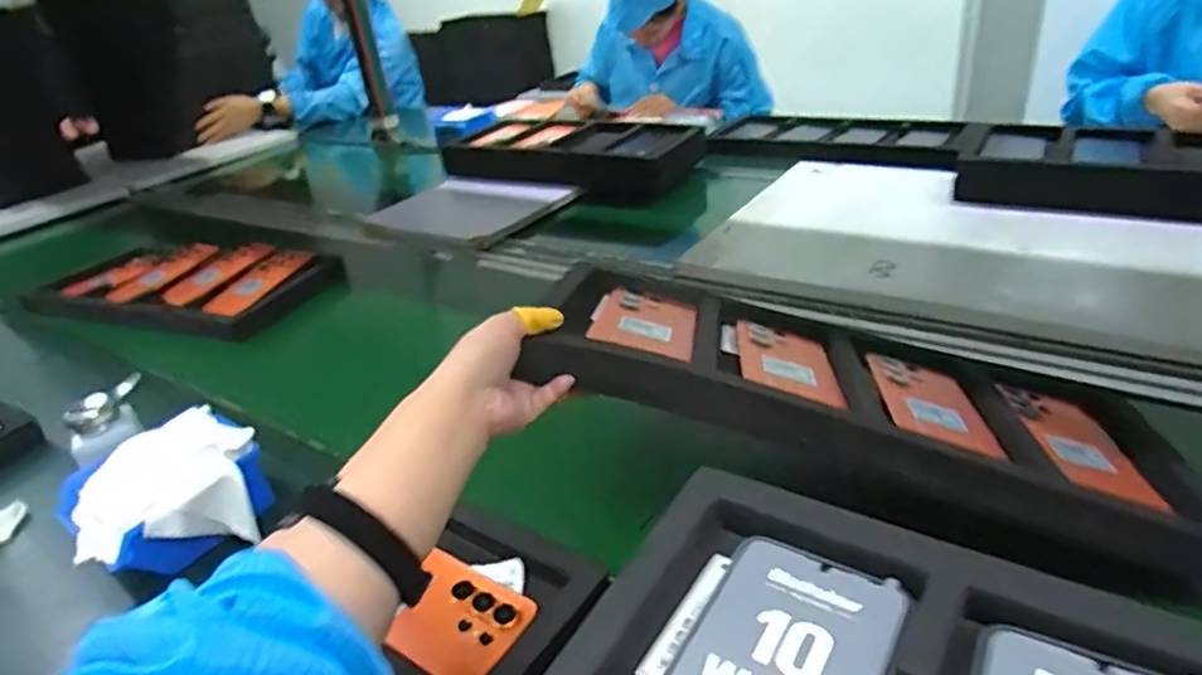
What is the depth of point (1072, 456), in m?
0.54
